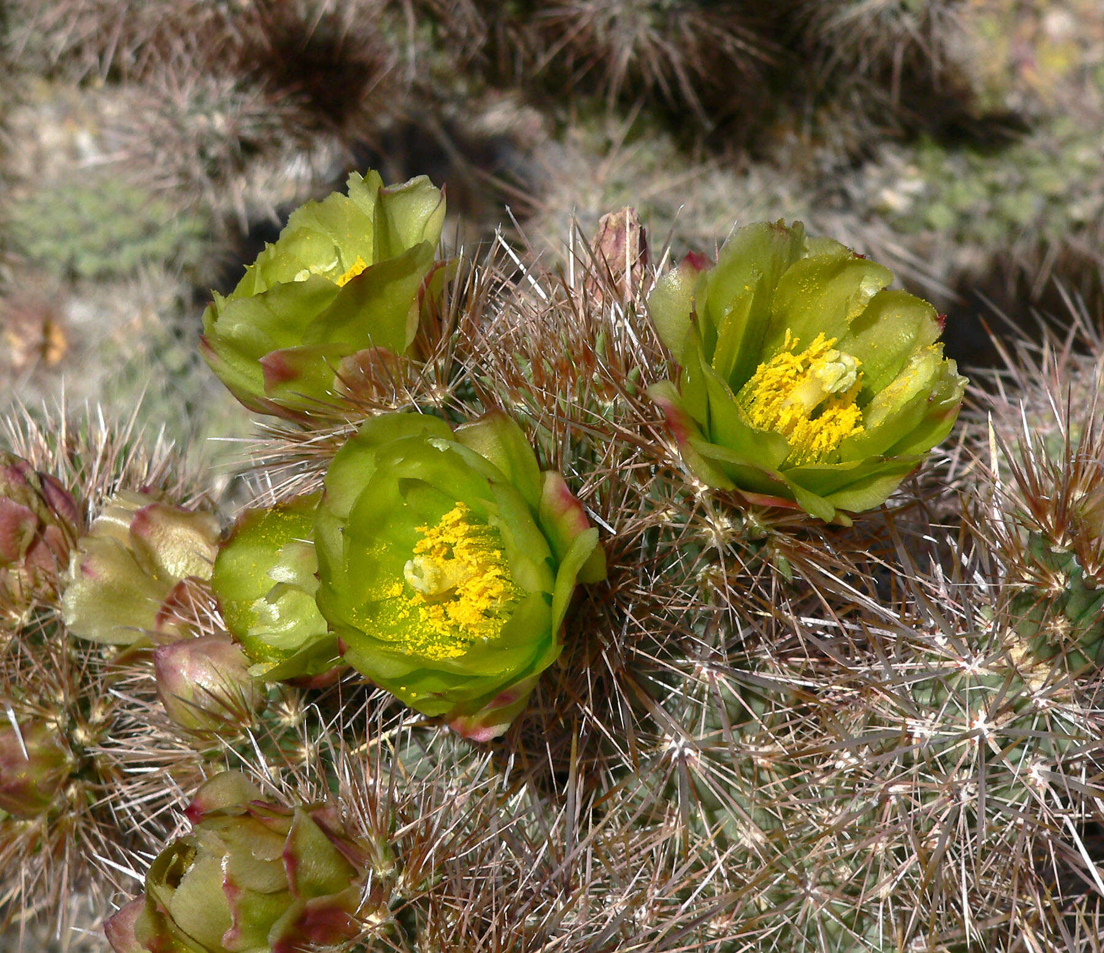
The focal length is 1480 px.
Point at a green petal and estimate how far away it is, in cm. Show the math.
Location: (747, 293)
Edges: (723, 380), (770, 223)
Size in the image = √((770 − 723)² + (380 − 223)²) = 164 px
Actual size ≈ 2.6 cm
Distance = focal length × actual size / size in the image = 1480 × 2.6 / 164 = 23.5 cm
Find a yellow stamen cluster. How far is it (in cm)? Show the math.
Location: (455, 587)
Edges: (440, 657), (470, 512)
Size in the image = √((470 − 440)² + (657 − 512)²) = 148 px
Actual size ≈ 2.4 cm
Distance = focal length × actual size / size in the image = 1480 × 2.4 / 148 = 24.0 cm
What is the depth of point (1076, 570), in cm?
25.0
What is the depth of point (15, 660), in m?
0.299
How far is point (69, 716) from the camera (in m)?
0.297
